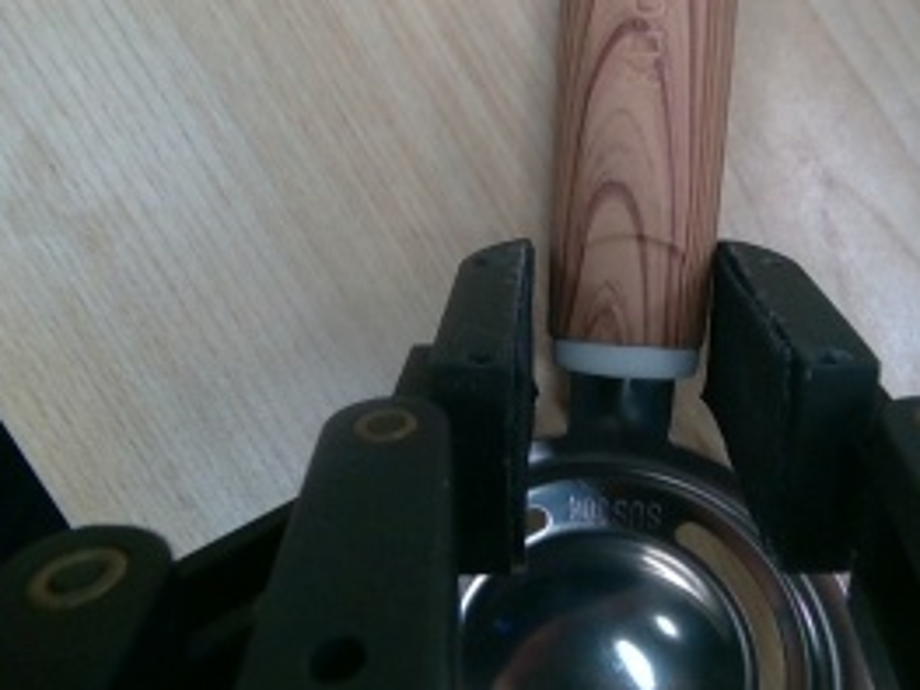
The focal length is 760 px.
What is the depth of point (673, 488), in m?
0.09
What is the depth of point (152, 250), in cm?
11.7
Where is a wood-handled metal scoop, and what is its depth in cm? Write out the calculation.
Position in the image: (648, 85)
Edge pixels: (558, 111), (725, 121)
Span in pixels = √((725 − 558)² + (121 − 111)²) = 167 px
Physical span ≈ 2.0 cm
Depth = focal length × physical span ÷ span in pixels = 760 × 2.0 ÷ 167 = 9.1 cm
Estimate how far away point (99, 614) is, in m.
0.05
